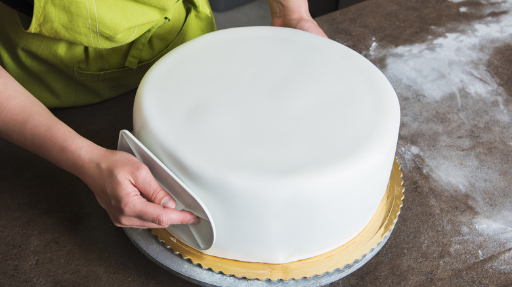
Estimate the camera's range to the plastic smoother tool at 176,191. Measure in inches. Roughly 29.3 inches.
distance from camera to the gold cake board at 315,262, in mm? Roughly 788 millimeters.
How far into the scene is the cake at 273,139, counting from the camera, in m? Roughly 0.740 meters.
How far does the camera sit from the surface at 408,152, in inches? Roughly 39.9 inches.
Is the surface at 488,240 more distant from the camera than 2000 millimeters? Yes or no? No.
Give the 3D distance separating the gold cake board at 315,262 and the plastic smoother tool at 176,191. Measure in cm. Roughly 17.6 centimeters.
